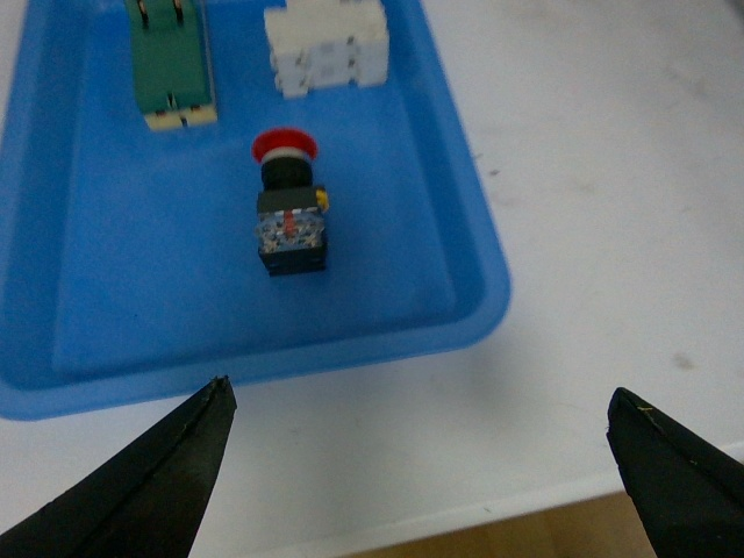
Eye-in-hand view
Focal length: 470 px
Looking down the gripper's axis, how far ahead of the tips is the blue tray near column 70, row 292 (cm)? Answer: 15.8
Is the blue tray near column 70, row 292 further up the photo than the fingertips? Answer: yes
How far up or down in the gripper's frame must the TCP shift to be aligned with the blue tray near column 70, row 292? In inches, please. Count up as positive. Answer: -2.8
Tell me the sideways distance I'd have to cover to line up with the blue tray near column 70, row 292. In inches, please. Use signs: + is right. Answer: -7.4
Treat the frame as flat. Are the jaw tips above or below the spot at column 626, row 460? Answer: above
